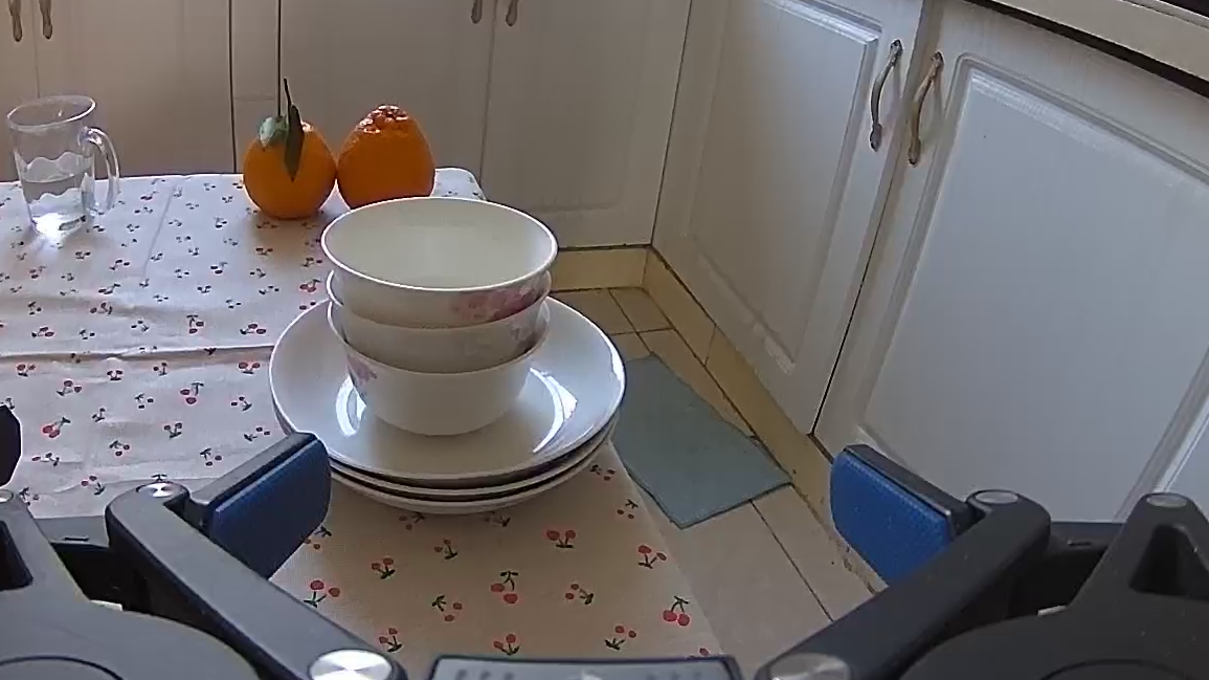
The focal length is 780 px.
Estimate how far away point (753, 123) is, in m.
1.249
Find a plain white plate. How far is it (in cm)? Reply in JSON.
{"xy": [571, 395], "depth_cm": 40.2}
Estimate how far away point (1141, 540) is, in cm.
6.8
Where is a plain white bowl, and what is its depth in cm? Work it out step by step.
Pixel: (426, 404)
Edge pixels: (358, 392), (525, 379)
Size in the image = √((525 − 358)² + (392 − 379)²) = 168 px
Actual size ≈ 7.9 cm
Depth = focal length × actual size ÷ size in the image = 780 × 7.9 ÷ 168 = 36.7 cm
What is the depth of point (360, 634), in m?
0.287
